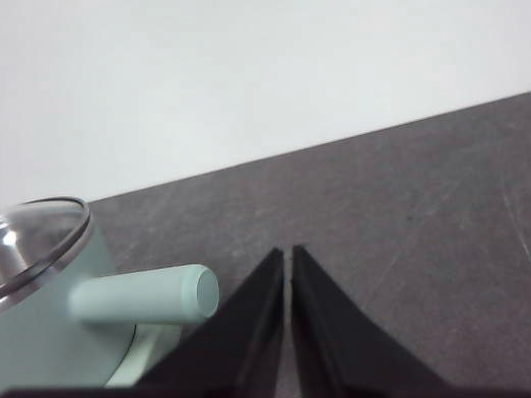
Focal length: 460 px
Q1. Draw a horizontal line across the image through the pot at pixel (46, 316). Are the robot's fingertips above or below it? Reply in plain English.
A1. In the image, the robot's fingertips are above the pot at pixel (46, 316).

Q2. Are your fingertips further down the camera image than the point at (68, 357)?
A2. No.

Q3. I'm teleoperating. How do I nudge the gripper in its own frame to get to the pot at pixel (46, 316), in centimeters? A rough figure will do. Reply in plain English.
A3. To get to the pot: 13 cm left, 10 cm down and 10 cm forward.

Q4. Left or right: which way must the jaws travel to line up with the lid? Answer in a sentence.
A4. I'd say left.

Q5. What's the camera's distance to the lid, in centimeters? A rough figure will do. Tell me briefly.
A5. Depth: 32 cm.

